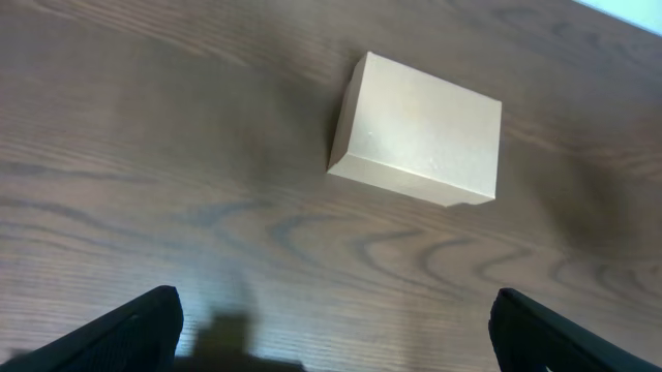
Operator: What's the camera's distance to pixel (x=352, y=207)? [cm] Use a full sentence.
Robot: The distance from the camera to pixel (x=352, y=207) is 46.5 centimetres.
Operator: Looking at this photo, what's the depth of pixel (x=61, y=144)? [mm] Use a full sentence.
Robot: Looking through the camera, pixel (x=61, y=144) is about 386 millimetres away.
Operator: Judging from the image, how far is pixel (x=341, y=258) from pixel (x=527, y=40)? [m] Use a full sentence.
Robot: Pixel (x=527, y=40) lies at a distance from pixel (x=341, y=258) of about 0.539 metres.
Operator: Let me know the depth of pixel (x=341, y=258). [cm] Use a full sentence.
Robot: Relative to the camera, pixel (x=341, y=258) sits at a depth of 44.8 centimetres.
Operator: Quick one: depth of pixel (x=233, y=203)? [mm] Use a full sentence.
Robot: From the lens, pixel (x=233, y=203) is about 425 millimetres away.
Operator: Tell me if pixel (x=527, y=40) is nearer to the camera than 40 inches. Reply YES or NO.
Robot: YES
